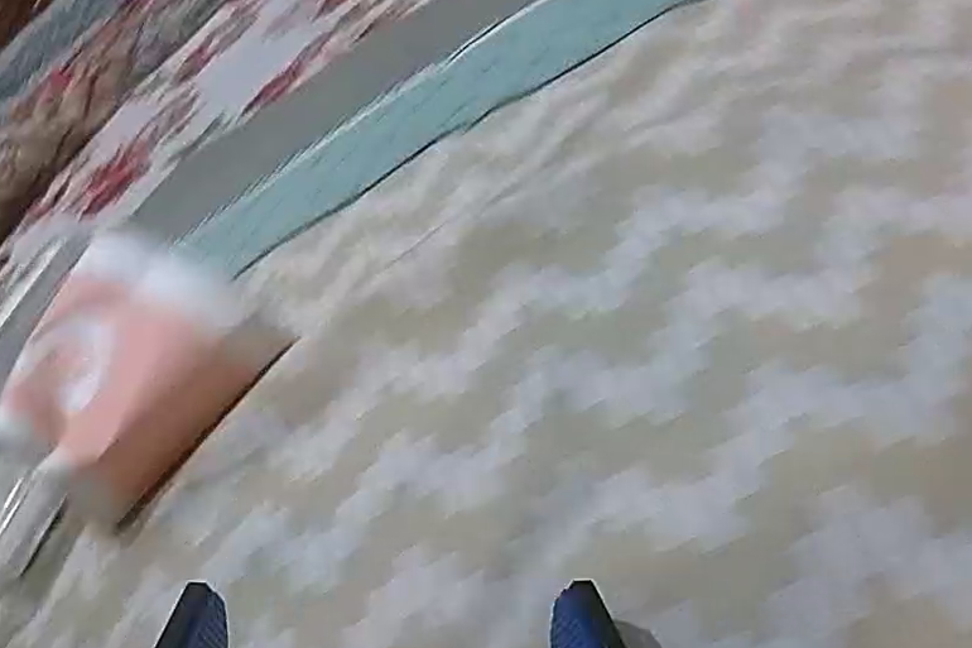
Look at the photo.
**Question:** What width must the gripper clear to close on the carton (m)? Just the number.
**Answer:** 0.080

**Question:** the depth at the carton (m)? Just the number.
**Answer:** 0.220

